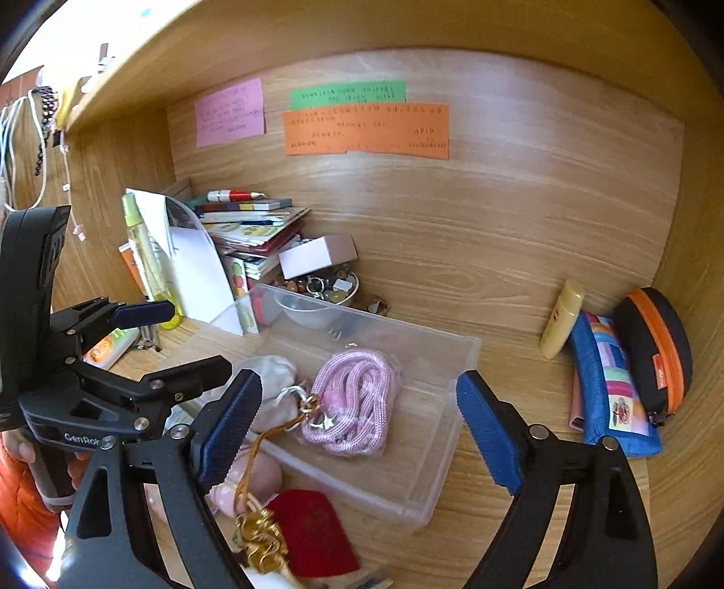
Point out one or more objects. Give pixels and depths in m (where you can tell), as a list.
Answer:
- bin (457, 363): 0.250 m
- gold tassel (258, 539)
- rope (353, 399)
- red pouch (312, 530): 0.134 m

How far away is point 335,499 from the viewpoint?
19.0cm

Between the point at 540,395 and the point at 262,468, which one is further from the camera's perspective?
the point at 540,395

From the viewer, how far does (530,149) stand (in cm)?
22.5

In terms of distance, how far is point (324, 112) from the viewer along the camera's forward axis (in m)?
0.28

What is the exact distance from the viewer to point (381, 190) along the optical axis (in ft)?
1.05

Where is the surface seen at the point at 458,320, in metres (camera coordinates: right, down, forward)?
(0.141, 0.028, 0.374)

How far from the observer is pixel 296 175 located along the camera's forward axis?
34.5 centimetres

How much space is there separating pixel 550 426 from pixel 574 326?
0.12m

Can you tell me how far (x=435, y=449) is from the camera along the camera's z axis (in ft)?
0.73

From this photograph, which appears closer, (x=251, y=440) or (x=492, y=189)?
(x=251, y=440)

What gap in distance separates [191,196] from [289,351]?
1.116 ft

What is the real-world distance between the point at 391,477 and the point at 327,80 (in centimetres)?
42.0

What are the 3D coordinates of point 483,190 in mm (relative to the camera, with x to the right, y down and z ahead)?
(141, -124, 274)

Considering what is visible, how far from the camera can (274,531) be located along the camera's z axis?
11.9 centimetres

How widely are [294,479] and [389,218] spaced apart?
30.5 cm

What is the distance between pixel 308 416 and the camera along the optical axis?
0.22 meters

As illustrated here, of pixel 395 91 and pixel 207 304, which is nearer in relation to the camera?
pixel 395 91
